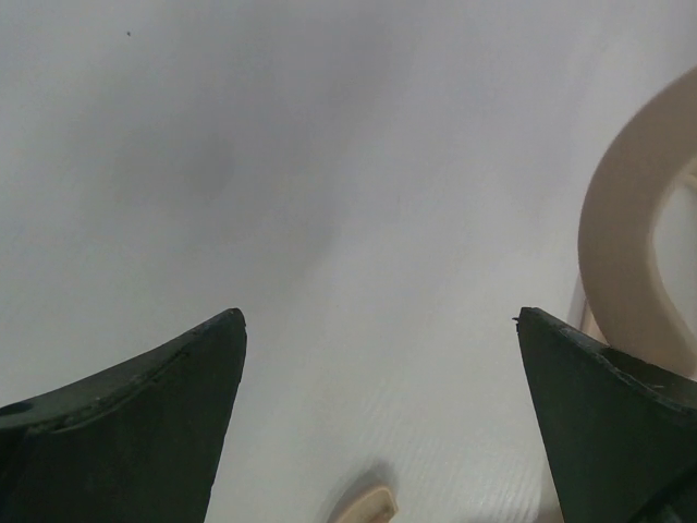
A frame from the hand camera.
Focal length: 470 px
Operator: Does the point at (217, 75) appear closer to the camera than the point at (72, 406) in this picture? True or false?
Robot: False
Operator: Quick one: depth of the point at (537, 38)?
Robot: Around 24.5 cm
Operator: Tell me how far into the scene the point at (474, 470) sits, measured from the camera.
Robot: Around 20.6 cm
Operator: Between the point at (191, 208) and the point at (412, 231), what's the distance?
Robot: Around 9.5 cm
